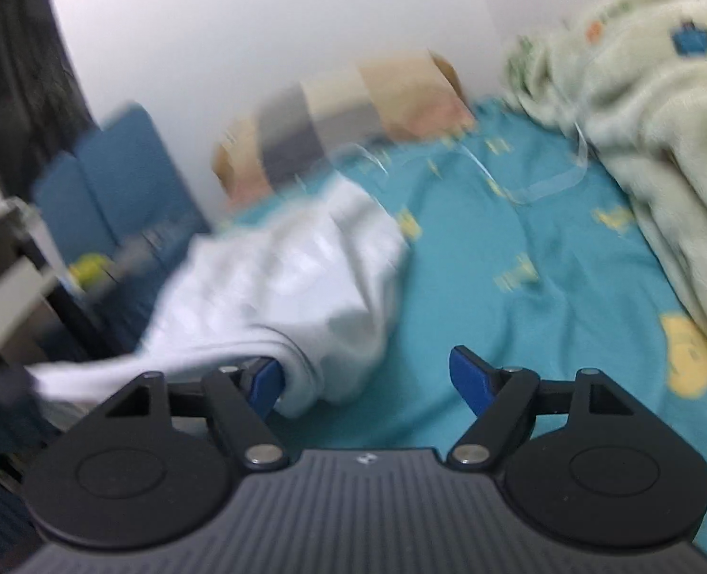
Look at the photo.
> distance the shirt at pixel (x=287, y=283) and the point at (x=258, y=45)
Estimated: 108.8 cm.
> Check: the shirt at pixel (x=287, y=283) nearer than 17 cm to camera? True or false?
False
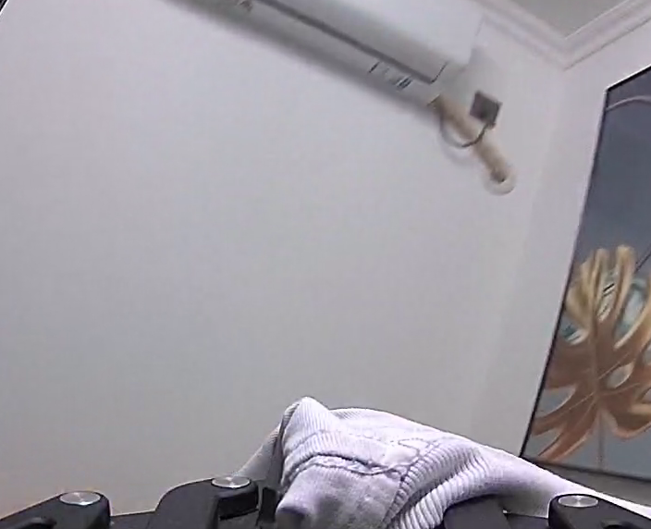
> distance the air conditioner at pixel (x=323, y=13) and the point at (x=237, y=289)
Estimated: 72.9 cm.
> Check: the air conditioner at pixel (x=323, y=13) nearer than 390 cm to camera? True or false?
True
